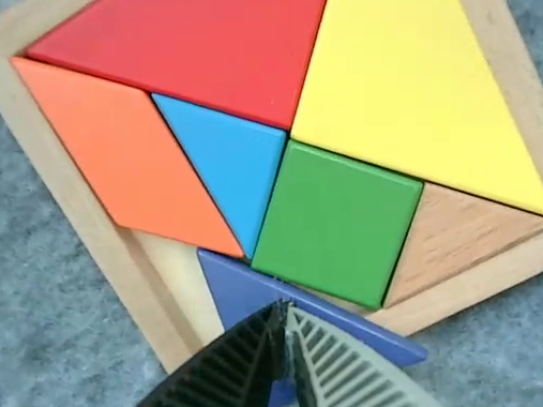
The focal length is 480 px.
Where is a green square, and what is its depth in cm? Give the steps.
Location: (334, 225)
Endpoints: (269, 204), (401, 246)
Apparent size = sqrt((401 - 269)^2 + (246 - 204)^2) = 139 px
Physical size: about 3.5 cm
Depth = focal length * physical size / apparent size = 480 * 3.5 / 139 = 12.1 cm
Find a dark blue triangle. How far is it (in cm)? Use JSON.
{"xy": [372, 333], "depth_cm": 12.7}
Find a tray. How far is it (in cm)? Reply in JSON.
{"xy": [123, 257], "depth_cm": 13.0}
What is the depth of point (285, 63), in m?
0.116
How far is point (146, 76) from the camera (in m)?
0.119
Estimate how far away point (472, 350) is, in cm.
13.7
